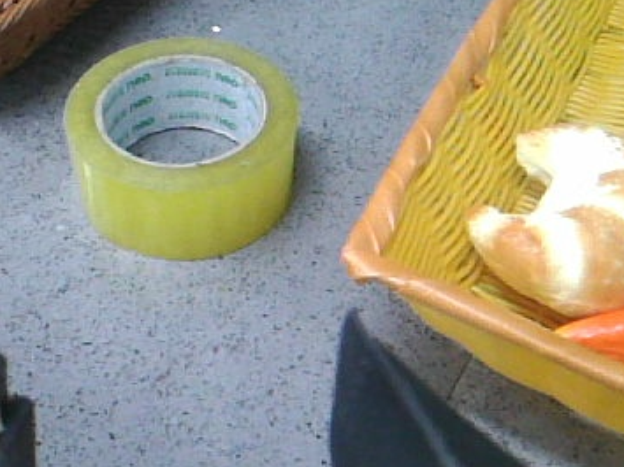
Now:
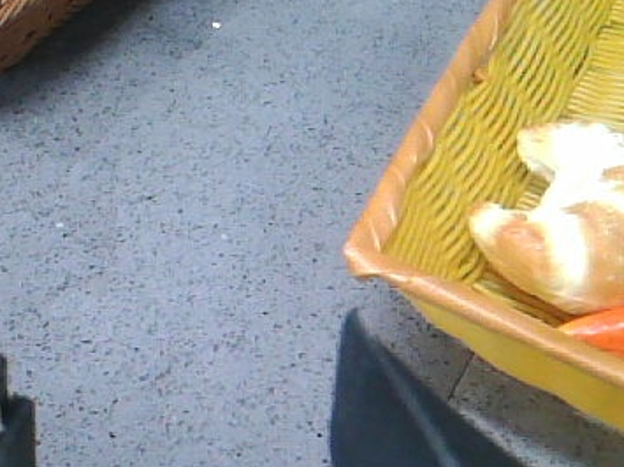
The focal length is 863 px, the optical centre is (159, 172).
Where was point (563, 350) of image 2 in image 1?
[560, 352]
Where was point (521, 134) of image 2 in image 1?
[519, 138]
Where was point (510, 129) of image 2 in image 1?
[508, 133]
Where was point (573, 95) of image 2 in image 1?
[571, 99]
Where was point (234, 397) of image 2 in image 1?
[234, 399]
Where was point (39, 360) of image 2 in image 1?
[40, 362]
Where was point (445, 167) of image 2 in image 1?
[444, 171]
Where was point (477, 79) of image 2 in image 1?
[475, 84]
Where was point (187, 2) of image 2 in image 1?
[187, 6]
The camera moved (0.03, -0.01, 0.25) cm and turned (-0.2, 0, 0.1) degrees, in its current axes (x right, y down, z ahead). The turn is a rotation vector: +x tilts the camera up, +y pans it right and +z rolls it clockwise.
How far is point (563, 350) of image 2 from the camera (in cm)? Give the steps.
In image 1: (560, 352)
Lens distortion: small
Corrected for the turn = (560, 352) rotated by (0.2, 0, -0.1) degrees = (560, 348)
Disparity in x = 560 - 563 = -3 px, too small to triangulate
Depth by eye ~ 27.4 cm
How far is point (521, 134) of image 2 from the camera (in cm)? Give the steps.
In image 1: (519, 138)
Lens distortion: small
Corrected for the turn = (519, 138) rotated by (0.2, 0, -0.1) degrees = (519, 134)
Disparity in x = 519 - 521 = -2 px, too small to triangulate
Depth by eye ~ 39.2 cm
